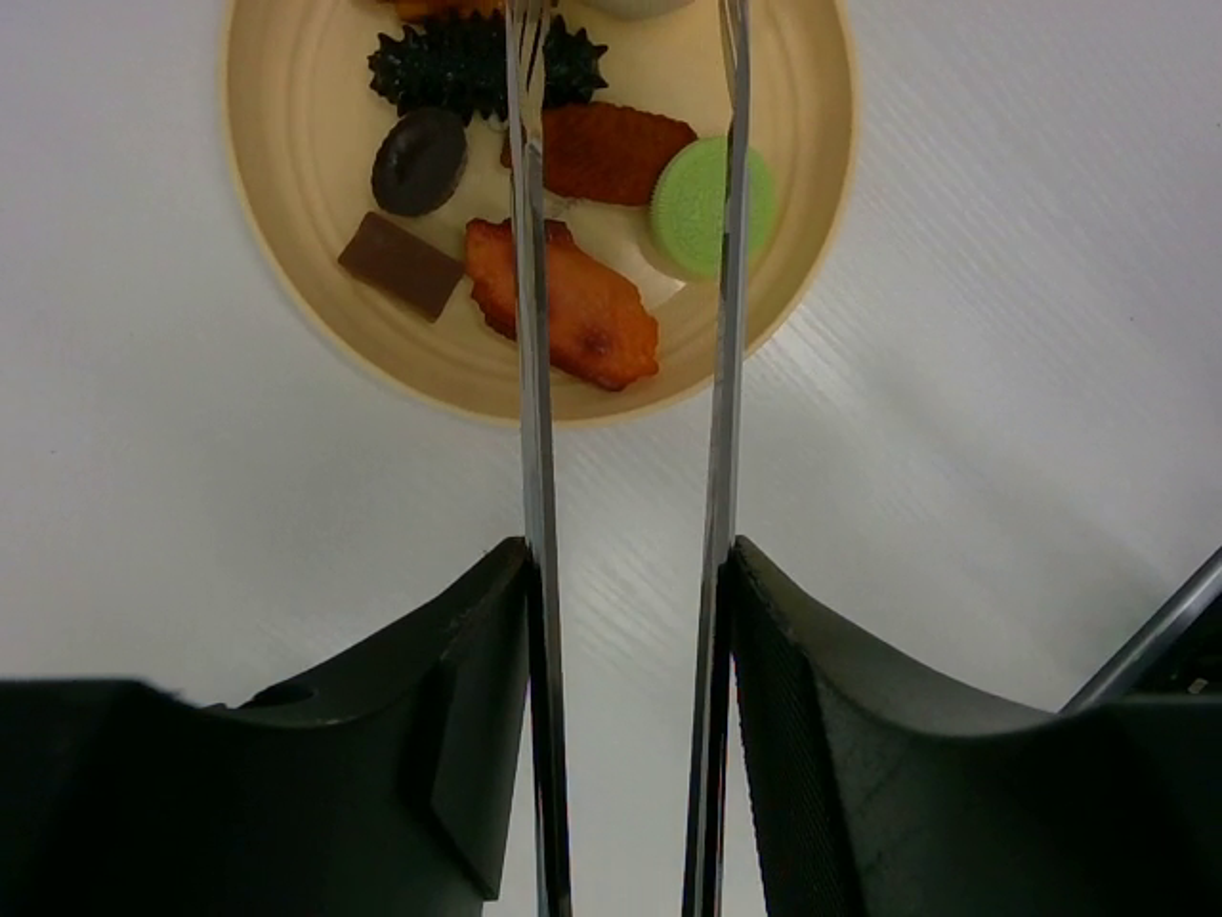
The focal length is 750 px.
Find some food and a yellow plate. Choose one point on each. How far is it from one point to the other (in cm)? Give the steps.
Food: at (608, 151), depth ≈ 24.1 cm
Yellow plate: at (302, 113), depth ≈ 24.0 cm
Difference across the image ≈ 10.0 cm
Depth difference = 24.1 - 24.0 = 0.1 cm
Straight-line distance = √(difference across the image² + depth difference²) = √(10.0² + 0.1²) = 10.0 cm
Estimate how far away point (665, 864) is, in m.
0.299
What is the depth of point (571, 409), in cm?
25.1
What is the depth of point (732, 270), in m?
0.247
